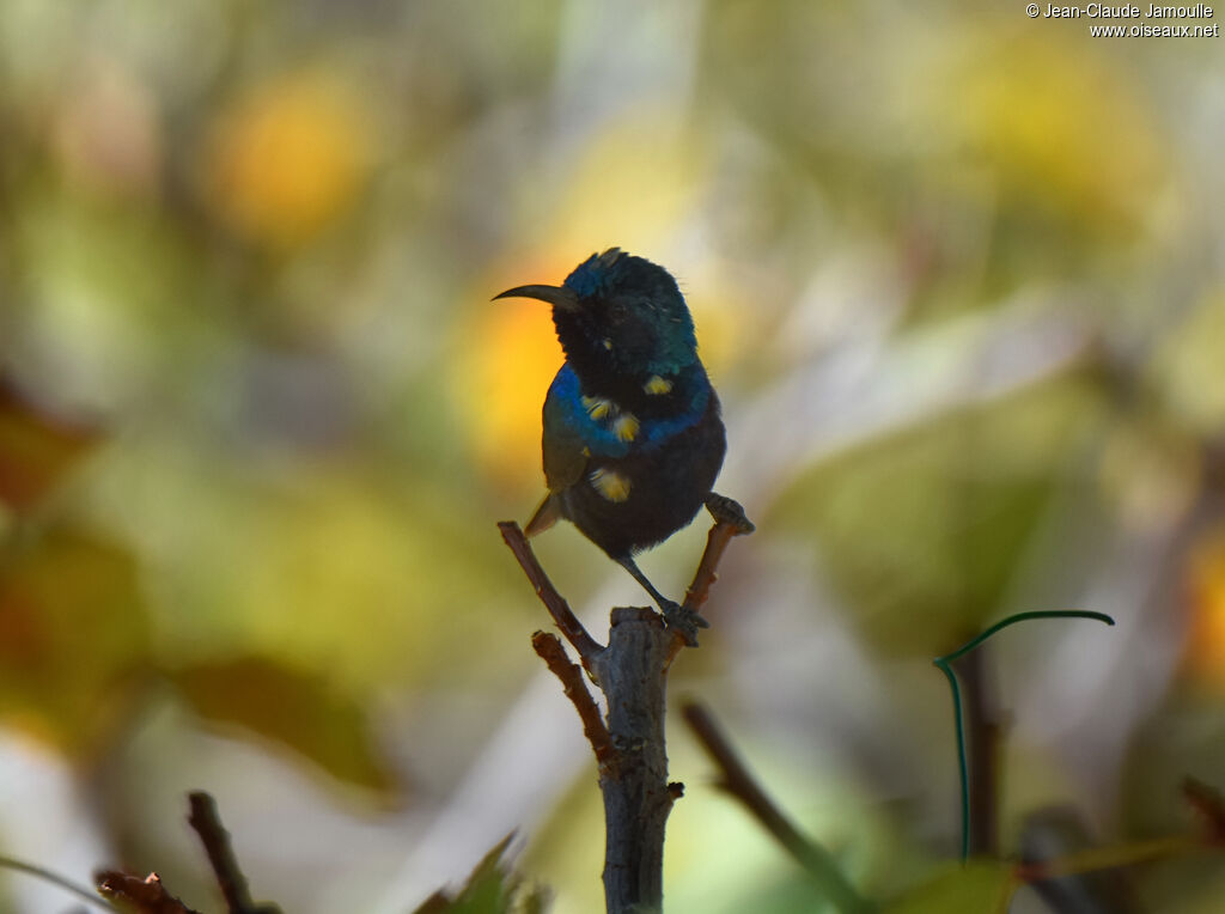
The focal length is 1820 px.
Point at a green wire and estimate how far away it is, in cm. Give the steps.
Pixel: (957, 700)
Endpoints: (962, 859), (1025, 614)
Span in pixels = √((1025 - 962)² + (859 - 614)²) = 253 px
Physical span ≈ 4.4 cm
Depth = focal length · physical span / span in pixels = 1820 · 4.4 / 253 = 31.7 cm
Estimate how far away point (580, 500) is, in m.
0.369
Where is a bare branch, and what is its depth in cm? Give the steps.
Pixel: (712, 556)
Endpoints: (665, 668), (733, 501)
Span in pixels = √((733 - 665)² + (668 - 501)²) = 180 px
Physical span ≈ 3.5 cm
Depth = focal length · physical span / span in pixels = 1820 · 3.5 / 180 = 35.4 cm
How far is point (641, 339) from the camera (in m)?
0.368
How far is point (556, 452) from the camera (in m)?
0.368
